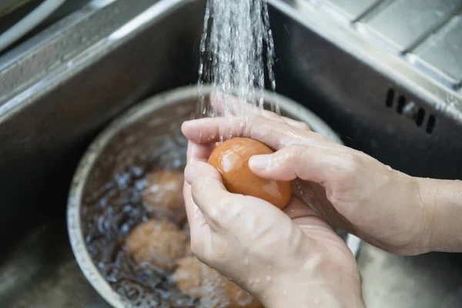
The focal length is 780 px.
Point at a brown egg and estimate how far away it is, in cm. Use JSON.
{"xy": [242, 174], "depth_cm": 47.2}
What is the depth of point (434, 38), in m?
0.556
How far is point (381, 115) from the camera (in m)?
0.569
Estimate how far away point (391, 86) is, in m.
0.546
